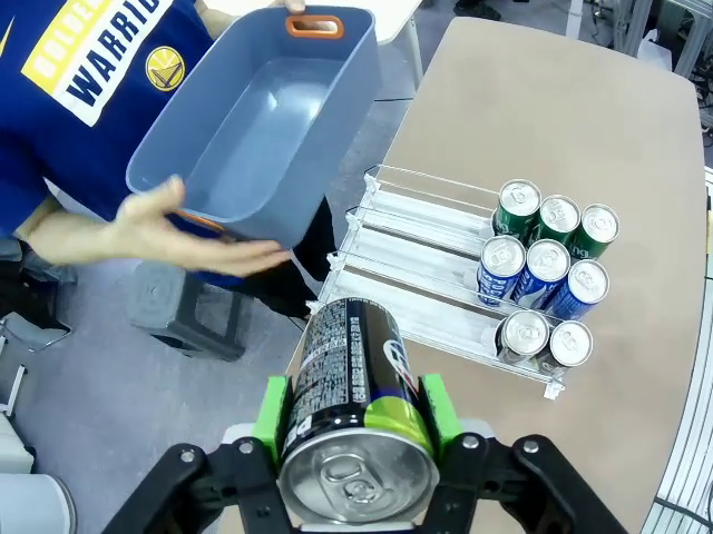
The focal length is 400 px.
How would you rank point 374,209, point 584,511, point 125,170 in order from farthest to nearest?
point 374,209
point 125,170
point 584,511

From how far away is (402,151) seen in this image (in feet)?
2.237

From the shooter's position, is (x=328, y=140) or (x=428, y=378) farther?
(x=328, y=140)

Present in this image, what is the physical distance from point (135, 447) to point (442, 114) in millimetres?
1810

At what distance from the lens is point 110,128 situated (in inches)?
16.10

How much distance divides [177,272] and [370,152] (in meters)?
1.038

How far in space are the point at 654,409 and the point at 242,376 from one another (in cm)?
144.9

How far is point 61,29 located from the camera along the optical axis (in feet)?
0.995

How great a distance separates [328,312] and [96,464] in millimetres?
2074

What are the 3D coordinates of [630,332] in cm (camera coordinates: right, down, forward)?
(40.0, 9.1, 49.3)

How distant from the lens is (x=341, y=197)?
1.778m

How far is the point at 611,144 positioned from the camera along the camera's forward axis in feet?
1.962

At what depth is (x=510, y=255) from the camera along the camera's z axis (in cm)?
43.5

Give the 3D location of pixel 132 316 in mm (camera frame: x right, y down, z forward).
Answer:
(-811, 165, 1274)

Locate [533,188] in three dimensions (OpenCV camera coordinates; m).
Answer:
(0.214, -0.101, 0.455)

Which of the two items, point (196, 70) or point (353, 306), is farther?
point (196, 70)

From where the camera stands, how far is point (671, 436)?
0.421m

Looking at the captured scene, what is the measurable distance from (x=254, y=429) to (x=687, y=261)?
69.2 centimetres

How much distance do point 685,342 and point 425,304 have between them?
0.425 m

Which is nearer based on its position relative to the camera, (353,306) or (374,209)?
(353,306)

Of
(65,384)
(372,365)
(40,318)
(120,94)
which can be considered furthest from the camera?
(65,384)

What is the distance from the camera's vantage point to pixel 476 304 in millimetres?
554

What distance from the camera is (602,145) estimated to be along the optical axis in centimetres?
60.1
